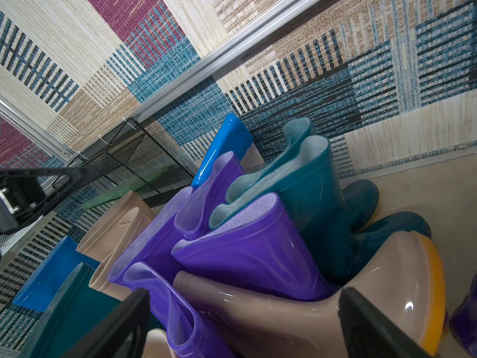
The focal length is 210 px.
- Check: the boot at (x=286, y=334) lies to the left of the end effector?
A: Yes
B: No
- B
- For this frame, decide whether the end effector is aligned with the purple shaft at (x=253, y=254) to within 4 cm.
A: No
B: Yes
- A
- in gripper-cam coordinates, is the boot at (x=286, y=334) an up move or a down move?
A: down
B: up
- A
- From the tips of the fingers, how far forward along the approach axis is the boot at (x=286, y=334)?
A: 8.6 cm
B: 4.6 cm
- A
- If the end effector travels 23 cm straight along where it's pointed, does it stop short of the purple shaft at (x=253, y=254)?
A: No
B: Yes
- A
